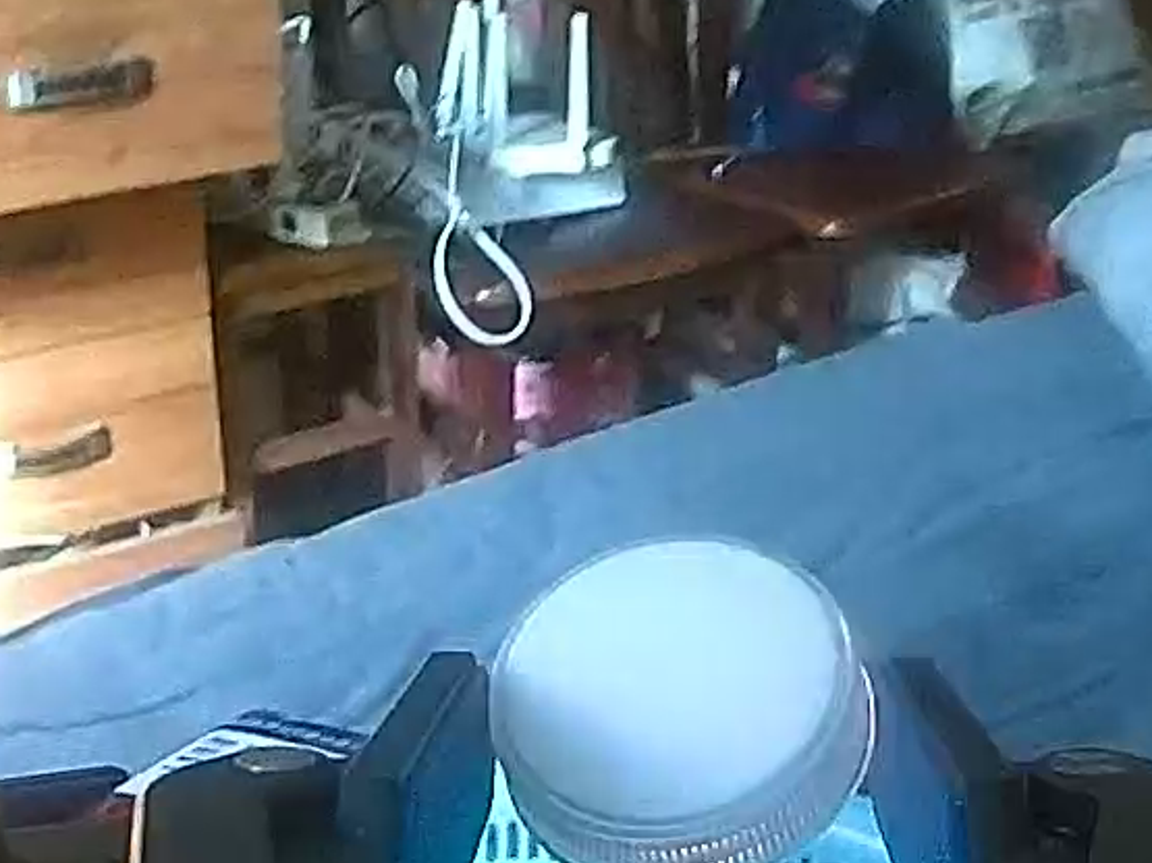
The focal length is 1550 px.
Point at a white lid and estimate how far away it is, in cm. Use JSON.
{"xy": [686, 712], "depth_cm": 12.3}
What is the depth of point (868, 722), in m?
0.12
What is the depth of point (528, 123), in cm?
173.8
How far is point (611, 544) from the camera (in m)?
0.86
